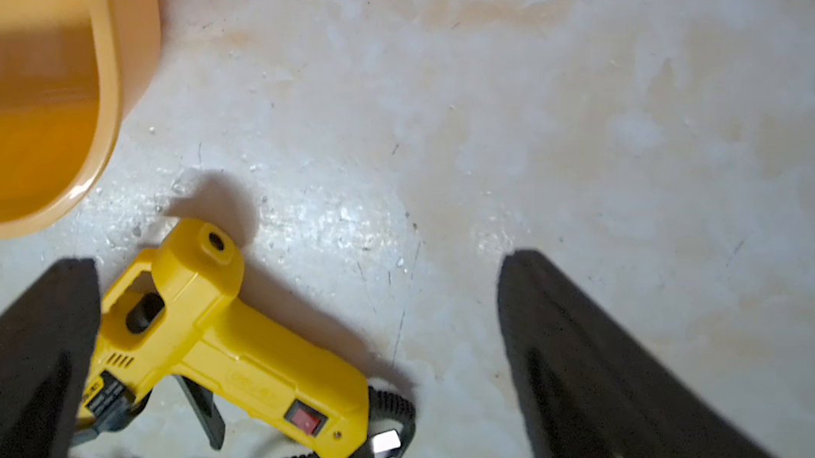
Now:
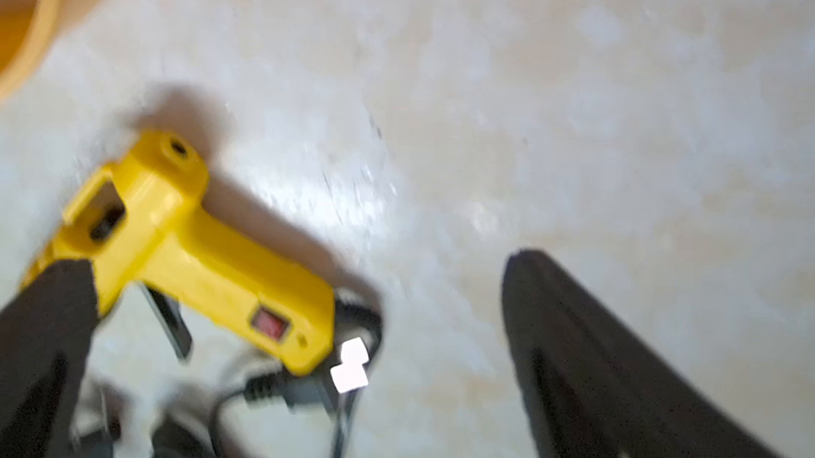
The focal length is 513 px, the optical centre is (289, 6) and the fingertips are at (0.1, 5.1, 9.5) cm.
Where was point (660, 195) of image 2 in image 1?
[697, 296]
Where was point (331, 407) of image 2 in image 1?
out of view
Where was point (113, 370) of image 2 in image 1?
[142, 448]
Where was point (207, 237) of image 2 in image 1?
[243, 331]
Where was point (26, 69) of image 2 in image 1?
[80, 188]
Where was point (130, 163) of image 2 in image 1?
[169, 258]
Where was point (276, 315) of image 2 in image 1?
[311, 409]
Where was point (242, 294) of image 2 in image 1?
[278, 388]
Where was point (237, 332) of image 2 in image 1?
[272, 424]
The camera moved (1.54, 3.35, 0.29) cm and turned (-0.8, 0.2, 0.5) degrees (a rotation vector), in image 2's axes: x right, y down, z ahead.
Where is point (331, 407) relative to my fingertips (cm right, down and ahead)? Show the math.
Match in image 1: out of view, so can't triangulate
Estimated depth ≈ 22.2 cm
Right of the camera ≈ 1.8 cm
Down from the camera ≈ 16.3 cm
From the fingertips = (right, down, depth) − fingertips = (1.8, 16.3, 22.2) − (0.1, 5.1, 9.5) = (1.7, 11.2, 12.7) cm
Is that point where the fingertips would close? no
